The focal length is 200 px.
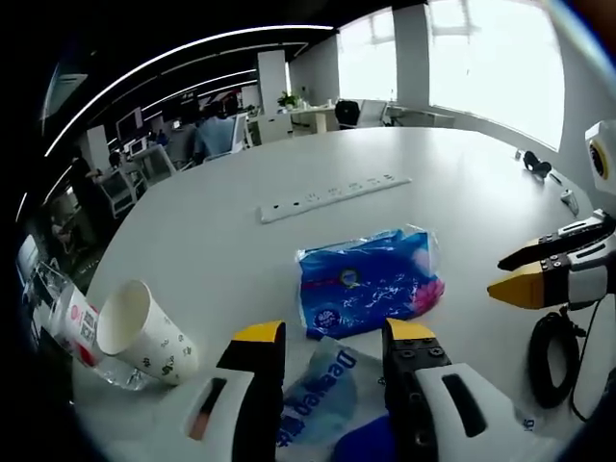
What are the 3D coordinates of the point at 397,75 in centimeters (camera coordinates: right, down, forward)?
(105.7, -241.2, 219.7)

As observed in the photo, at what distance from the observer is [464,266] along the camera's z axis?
19.9cm

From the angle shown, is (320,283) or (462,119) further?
(462,119)

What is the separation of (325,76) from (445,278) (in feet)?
17.175

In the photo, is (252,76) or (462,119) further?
(252,76)

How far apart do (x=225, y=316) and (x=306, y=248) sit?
122mm

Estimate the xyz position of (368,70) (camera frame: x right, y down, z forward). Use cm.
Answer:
(72.8, -295.9, 267.9)

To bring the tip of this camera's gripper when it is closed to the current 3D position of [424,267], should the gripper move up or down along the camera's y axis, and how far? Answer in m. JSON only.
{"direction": "up", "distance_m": 0.022}

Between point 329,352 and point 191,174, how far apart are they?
0.727 m

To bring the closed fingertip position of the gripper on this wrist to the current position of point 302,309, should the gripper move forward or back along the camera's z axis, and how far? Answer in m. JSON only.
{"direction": "forward", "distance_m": 0.039}

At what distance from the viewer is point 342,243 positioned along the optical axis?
23.6 centimetres

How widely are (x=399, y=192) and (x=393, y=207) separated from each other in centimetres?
6.0

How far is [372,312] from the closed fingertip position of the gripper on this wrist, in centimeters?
5.8

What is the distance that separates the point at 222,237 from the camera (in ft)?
0.897

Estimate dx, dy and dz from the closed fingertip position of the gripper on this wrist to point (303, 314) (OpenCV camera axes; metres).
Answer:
(-0.017, 0.013, 0.035)

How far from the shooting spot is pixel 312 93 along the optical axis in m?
4.491

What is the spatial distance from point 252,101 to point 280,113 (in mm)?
3068

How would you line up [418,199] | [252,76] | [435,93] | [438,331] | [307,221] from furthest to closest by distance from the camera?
1. [252,76]
2. [435,93]
3. [418,199]
4. [307,221]
5. [438,331]

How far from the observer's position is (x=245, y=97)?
174.00 inches

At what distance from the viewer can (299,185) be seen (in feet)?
1.270

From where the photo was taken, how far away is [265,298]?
189 mm

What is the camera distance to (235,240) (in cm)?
26.7

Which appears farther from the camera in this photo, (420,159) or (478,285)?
(420,159)

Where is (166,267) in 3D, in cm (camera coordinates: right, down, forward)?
(-23.5, 4.4, 22.8)

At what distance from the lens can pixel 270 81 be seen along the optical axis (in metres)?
4.043

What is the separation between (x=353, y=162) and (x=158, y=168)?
77.36 inches

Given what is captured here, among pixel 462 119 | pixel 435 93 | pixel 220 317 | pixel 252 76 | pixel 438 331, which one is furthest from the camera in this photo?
pixel 252 76
